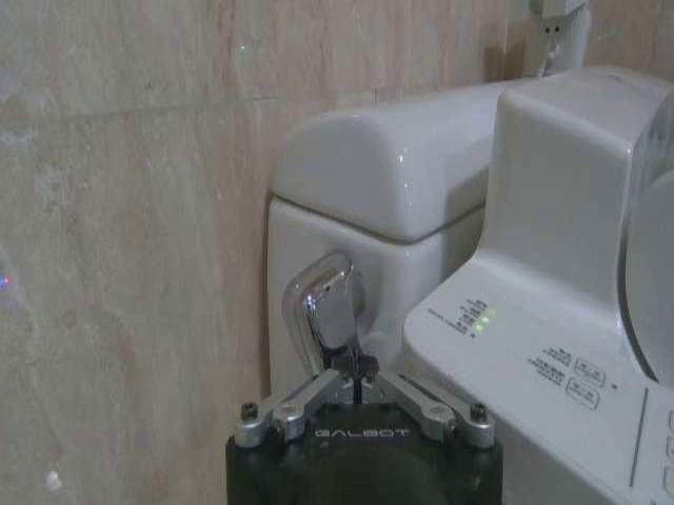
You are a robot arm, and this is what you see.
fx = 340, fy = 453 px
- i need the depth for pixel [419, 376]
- It's 6.5in away.
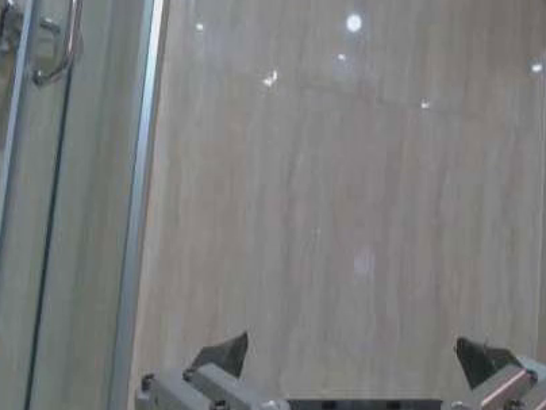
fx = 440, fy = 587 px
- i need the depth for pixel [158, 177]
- It's 42.6in away.
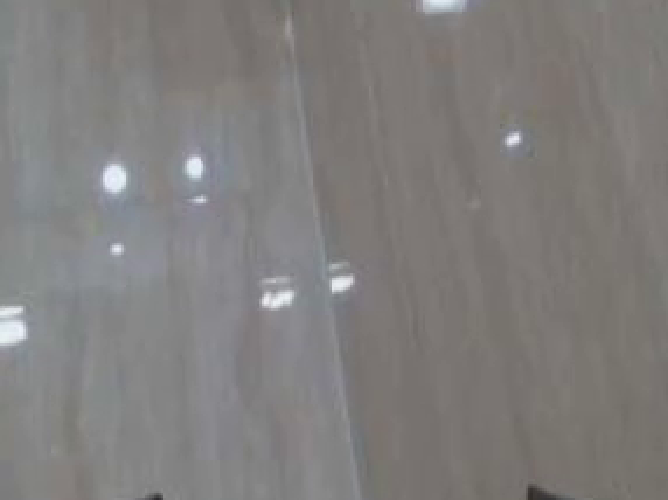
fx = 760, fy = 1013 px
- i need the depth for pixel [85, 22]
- It's 34.7in away.
